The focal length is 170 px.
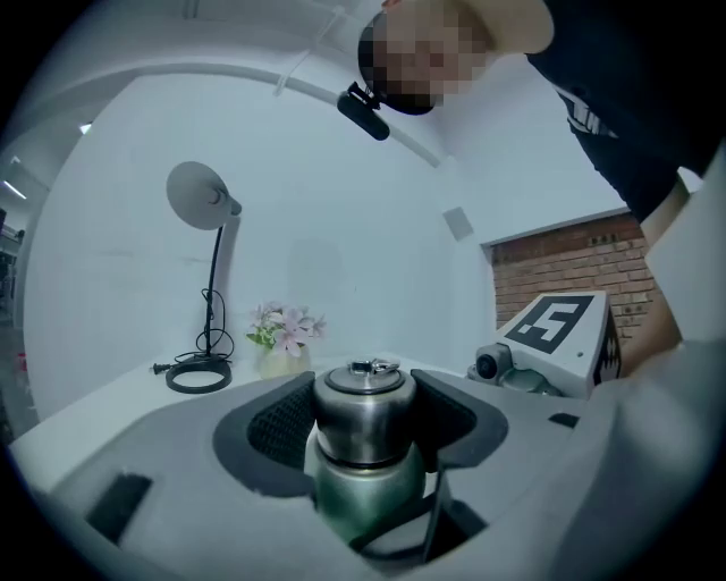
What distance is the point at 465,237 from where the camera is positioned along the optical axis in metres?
1.148

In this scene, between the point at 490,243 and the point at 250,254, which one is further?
the point at 490,243

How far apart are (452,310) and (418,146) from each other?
125.4 cm

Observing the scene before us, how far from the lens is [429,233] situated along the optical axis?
3.326 feet

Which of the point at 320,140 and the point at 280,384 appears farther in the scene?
the point at 320,140

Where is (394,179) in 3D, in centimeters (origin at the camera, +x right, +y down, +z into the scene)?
(18.5, -65.3, 90.4)

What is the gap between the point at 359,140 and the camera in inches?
31.49

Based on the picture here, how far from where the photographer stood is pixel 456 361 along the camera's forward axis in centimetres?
104.5

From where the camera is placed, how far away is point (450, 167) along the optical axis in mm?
1218

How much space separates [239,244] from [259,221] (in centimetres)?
10.3

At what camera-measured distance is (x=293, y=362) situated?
1.139 feet

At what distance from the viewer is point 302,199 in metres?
0.599

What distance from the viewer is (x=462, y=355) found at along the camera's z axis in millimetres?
1074

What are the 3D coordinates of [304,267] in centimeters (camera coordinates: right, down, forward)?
(-20.7, -7.8, 58.1)

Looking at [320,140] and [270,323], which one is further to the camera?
[320,140]

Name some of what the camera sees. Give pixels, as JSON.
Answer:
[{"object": "lamp", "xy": [202, 199]}, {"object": "green bottle", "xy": [357, 500]}]

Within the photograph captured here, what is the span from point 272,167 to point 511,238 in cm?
142.2

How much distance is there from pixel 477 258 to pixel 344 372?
1.302 m
